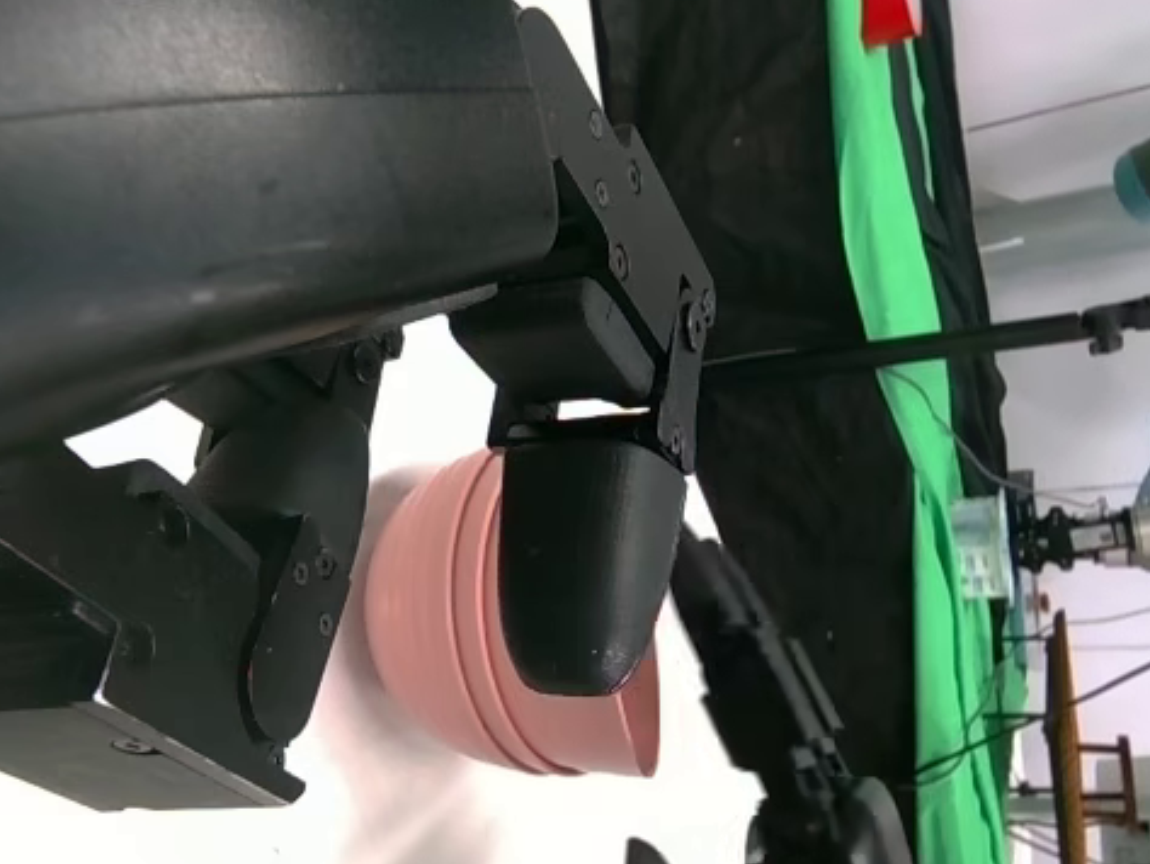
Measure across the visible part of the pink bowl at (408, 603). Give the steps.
Actual size ≈ 8.6 cm
Edges: (422, 487), (446, 743)
Apparent size = √((446 - 422)² + (743 - 487)²) = 257 px
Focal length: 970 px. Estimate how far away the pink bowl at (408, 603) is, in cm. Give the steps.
Depth = focal length · actual size / apparent size = 970 · 8.6 / 257 = 32.5 cm
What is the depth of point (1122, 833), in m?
1.590
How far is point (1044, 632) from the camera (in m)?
1.681
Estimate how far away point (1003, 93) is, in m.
2.377
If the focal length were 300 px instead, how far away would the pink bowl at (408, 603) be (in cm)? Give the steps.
Depth = focal length · actual size / apparent size = 300 · 8.6 / 257 = 10.0 cm
